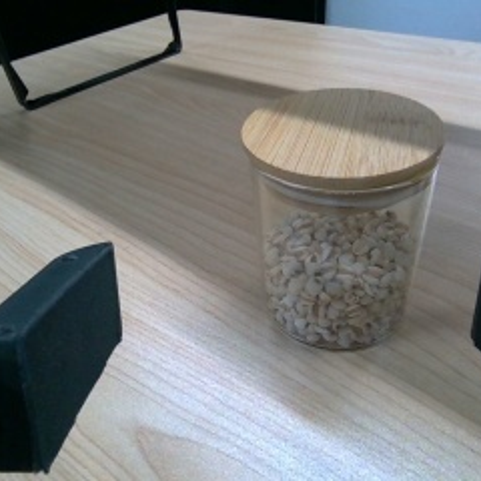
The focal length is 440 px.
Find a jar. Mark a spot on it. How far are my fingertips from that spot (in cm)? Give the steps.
Where the fingertips would meet: at (291, 273), depth ~ 11.2 cm
Jar: at (341, 225), depth ~ 13.5 cm
Ahead = object depth - fingertip depth = 13.5 - 11.2 = 2.3 cm
Right of the fingertips ~ 1.7 cm
Down from the fingertips ~ -1.3 cm
Straight-line distance = sqrt(ahead**2 + right**2 + down**2) = sqrt(2.3**2 + 1.7**2 + (-1.3)**2) = 3.1 cm
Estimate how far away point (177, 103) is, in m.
0.390
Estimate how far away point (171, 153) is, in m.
0.316
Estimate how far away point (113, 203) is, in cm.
27.1
